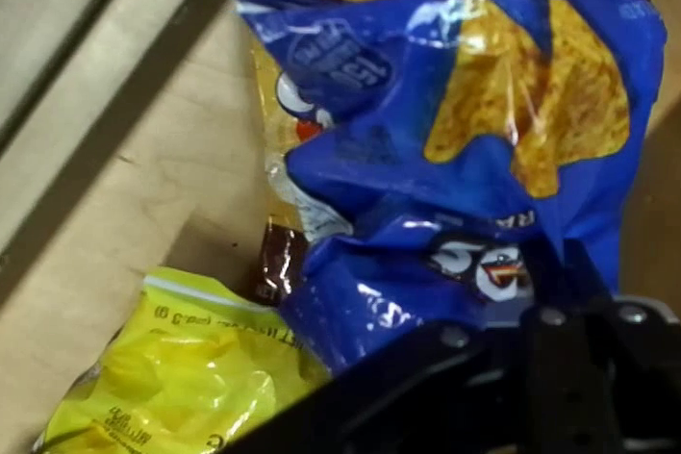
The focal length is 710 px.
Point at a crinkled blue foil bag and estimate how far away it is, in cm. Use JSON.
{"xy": [476, 89], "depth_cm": 13.2}
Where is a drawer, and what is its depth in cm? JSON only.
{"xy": [87, 181], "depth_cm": 25.1}
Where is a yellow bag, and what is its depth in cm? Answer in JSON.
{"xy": [202, 368], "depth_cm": 24.4}
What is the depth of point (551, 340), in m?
0.119
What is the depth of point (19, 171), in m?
0.164
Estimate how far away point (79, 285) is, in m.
0.268
